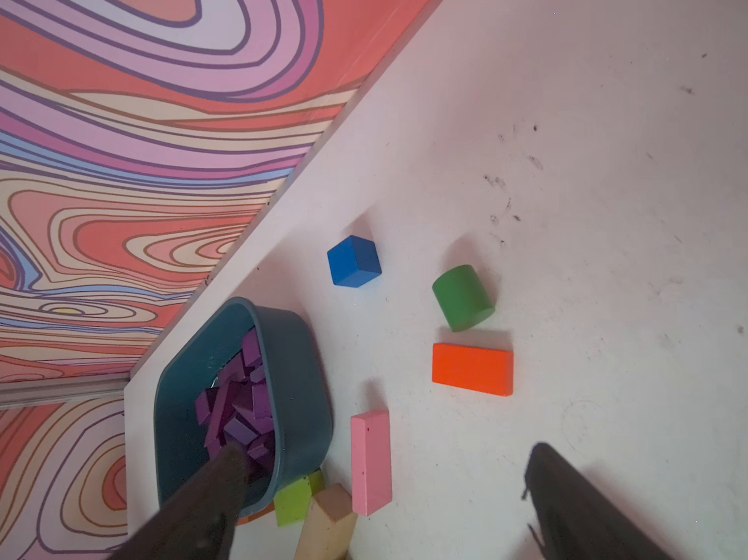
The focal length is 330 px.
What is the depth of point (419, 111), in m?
0.276
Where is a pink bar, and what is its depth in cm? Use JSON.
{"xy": [369, 425], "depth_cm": 24.5}
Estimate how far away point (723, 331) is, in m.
0.152
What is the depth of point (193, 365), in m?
0.396
